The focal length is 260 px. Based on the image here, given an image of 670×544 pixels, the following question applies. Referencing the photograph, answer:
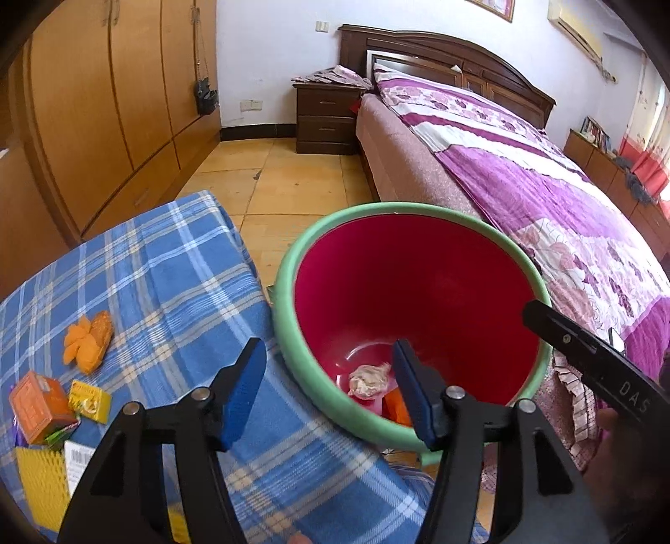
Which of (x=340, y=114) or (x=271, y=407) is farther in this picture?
(x=340, y=114)

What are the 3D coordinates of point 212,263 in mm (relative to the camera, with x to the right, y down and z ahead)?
(-116, -13, 232)

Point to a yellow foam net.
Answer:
[42,481]

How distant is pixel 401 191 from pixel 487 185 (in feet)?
1.09

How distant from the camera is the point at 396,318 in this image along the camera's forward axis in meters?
0.38

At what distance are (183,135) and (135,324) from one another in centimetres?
145.4

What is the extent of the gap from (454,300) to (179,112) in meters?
1.55

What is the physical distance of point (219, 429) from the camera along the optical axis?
62 millimetres

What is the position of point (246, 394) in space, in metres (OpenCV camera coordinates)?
(-0.032, 0.045, 0.087)

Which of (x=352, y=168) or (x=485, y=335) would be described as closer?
(x=485, y=335)

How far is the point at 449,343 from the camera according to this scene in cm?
33.1

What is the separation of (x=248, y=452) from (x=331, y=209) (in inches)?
47.41

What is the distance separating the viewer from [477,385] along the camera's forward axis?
0.24 meters

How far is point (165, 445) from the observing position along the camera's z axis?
12.1cm

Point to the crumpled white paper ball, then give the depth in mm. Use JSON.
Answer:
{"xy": [369, 379], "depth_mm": 345}

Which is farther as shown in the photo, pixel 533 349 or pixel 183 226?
pixel 183 226

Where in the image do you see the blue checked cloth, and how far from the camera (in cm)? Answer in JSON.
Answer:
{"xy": [168, 293], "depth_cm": 20.3}

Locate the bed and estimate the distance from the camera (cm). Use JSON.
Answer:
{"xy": [545, 188], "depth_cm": 62.3}

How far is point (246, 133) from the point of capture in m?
1.77

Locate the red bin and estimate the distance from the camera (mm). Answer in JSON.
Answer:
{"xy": [419, 293], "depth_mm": 339}

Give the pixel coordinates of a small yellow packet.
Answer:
(90, 400)

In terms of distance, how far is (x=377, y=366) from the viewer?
36.8cm

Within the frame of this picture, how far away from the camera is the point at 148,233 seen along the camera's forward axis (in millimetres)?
254
